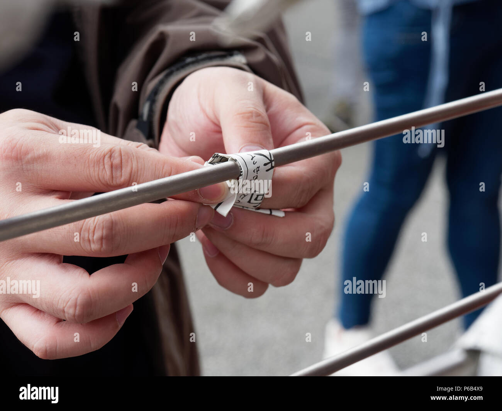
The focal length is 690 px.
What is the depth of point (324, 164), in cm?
65.6
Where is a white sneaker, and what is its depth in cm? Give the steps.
Pixel: (351, 340)
Edge pixels: (326, 329), (394, 375)
Size in the image = sqrt((394 - 326)^2 + (375 - 329)^2) = 82 px
True size ≈ 16.0 cm
Distance from the camera = focal length * true size / size in the image = 690 * 16.0 / 82 = 134.6 cm
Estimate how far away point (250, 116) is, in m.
0.618
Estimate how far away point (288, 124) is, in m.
0.679
